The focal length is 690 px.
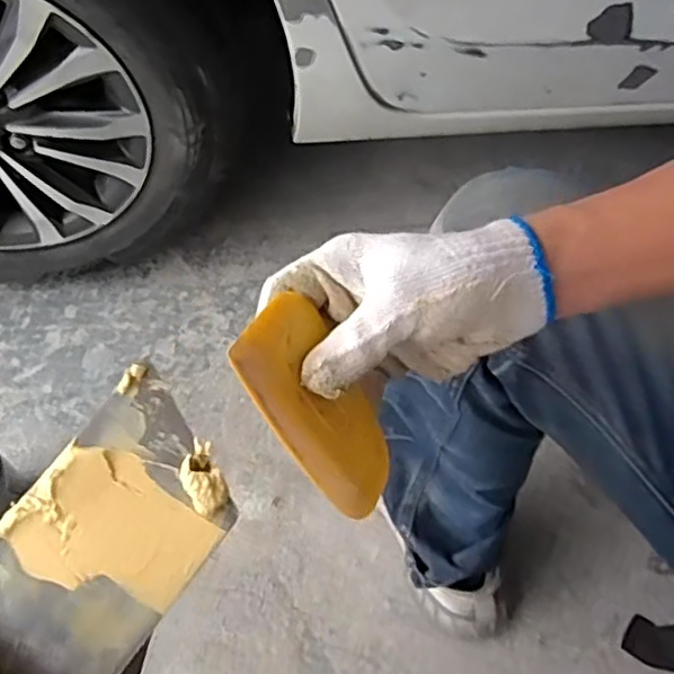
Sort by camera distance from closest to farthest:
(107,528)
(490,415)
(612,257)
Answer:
(107,528), (612,257), (490,415)

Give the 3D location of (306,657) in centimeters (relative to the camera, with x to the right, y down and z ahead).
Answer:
(-3.6, 33.4, 76.2)

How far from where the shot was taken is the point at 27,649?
0.266 meters

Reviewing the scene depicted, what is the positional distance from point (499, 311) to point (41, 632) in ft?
0.796

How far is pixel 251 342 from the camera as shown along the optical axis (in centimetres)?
30.2

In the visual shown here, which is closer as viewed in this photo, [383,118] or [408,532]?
[408,532]

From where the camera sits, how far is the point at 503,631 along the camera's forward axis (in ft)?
2.581

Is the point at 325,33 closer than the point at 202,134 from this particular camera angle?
Yes

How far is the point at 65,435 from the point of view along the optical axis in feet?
2.818

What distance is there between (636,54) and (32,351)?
79.5 cm

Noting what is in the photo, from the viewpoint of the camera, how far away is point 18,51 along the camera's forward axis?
2.031ft

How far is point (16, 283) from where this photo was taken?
93.6cm

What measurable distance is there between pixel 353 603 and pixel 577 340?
458 mm

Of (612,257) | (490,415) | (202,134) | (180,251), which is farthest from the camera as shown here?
(180,251)

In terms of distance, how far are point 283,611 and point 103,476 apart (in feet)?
1.850

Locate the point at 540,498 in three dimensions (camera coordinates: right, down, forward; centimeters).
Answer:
(23.6, 18.7, 87.6)

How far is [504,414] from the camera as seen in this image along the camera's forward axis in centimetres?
54.1

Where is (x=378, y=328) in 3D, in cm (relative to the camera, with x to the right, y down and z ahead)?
(1.8, -0.5, 32.0)

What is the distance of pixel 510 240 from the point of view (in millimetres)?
342

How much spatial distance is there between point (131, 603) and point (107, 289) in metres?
0.746

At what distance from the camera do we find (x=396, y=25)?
62.3cm

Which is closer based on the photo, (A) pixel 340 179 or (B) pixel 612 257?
(B) pixel 612 257

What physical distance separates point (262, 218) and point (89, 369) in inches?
13.53
